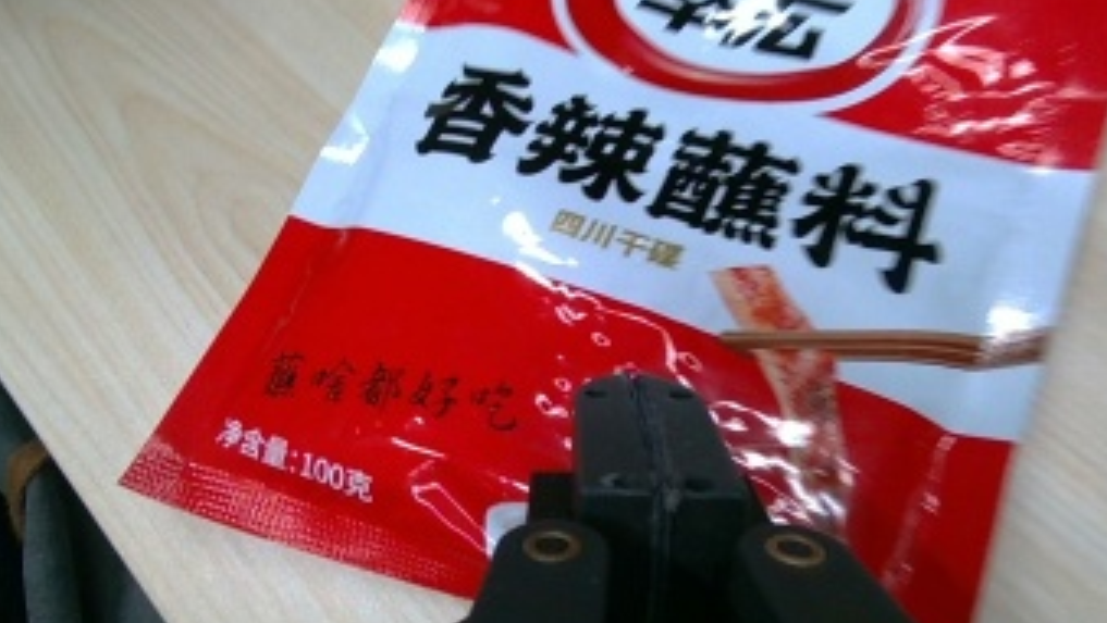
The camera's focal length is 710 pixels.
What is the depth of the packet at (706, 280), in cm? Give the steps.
True size: about 15.8 cm
Edge pixels: (283, 229), (1051, 322)
Size in the image = sqrt((1051 - 283)^2 + (322 - 229)^2) = 774 px
Depth = focal length * true size / size in the image = 710 * 15.8 / 774 = 14.5 cm
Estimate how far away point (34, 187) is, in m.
0.189
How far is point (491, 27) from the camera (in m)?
0.167
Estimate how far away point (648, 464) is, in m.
0.078
